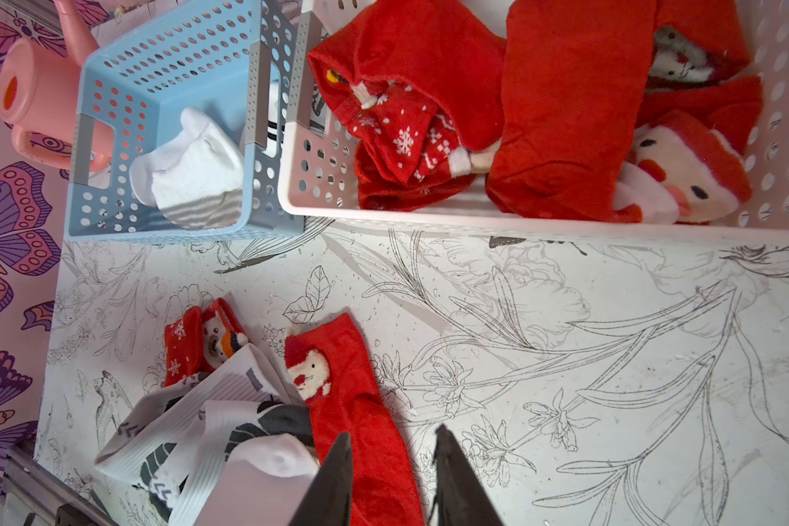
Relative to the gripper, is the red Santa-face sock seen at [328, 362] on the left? yes
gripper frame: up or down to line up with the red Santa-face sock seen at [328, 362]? down
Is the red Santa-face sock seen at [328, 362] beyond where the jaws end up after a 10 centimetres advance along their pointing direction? yes
